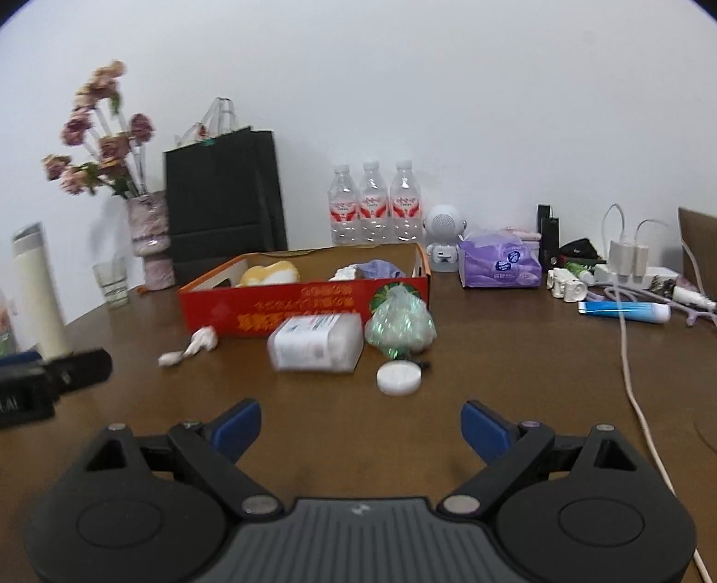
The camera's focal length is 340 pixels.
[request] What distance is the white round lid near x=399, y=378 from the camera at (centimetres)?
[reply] 29.1
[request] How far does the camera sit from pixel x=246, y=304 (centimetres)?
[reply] 40.3
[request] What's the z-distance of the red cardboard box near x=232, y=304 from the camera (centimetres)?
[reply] 40.5
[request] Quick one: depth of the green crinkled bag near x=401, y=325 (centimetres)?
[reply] 33.1
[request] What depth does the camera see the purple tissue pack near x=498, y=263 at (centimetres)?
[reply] 51.7
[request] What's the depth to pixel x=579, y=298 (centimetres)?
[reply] 45.4
